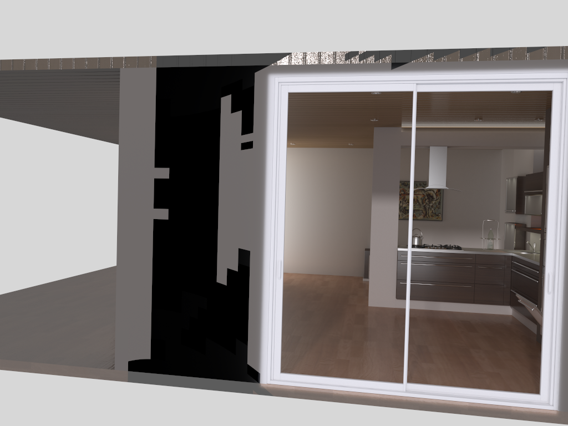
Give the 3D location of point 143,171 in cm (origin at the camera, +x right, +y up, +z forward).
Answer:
(-124, 36, 434)

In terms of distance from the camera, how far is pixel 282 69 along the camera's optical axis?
4.11m

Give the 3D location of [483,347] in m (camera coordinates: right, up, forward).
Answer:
(2.21, -1.49, 5.45)

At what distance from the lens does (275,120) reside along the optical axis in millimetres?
4137

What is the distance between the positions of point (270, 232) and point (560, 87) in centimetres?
255

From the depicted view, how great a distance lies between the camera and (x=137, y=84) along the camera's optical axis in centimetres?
434

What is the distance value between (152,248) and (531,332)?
4.78m

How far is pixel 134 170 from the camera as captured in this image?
14.3 ft

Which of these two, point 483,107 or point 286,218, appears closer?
point 483,107

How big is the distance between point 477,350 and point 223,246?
121 inches

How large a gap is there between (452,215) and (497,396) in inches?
256

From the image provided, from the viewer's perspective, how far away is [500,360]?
16.4 ft

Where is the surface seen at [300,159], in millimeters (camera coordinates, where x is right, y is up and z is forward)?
(350, 1146, 10534)

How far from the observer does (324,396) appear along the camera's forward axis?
13.5 ft

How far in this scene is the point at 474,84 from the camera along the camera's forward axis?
3909 mm

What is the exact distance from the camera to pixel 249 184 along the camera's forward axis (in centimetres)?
418

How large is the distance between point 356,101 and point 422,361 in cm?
287

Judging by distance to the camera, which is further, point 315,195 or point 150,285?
point 315,195

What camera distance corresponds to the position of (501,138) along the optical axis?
23.2 feet

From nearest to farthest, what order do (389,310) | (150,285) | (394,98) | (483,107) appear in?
(150,285)
(394,98)
(483,107)
(389,310)

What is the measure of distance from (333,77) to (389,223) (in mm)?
3748

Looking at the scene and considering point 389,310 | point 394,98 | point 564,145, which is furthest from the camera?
point 389,310

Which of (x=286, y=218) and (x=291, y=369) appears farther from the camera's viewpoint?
(x=286, y=218)
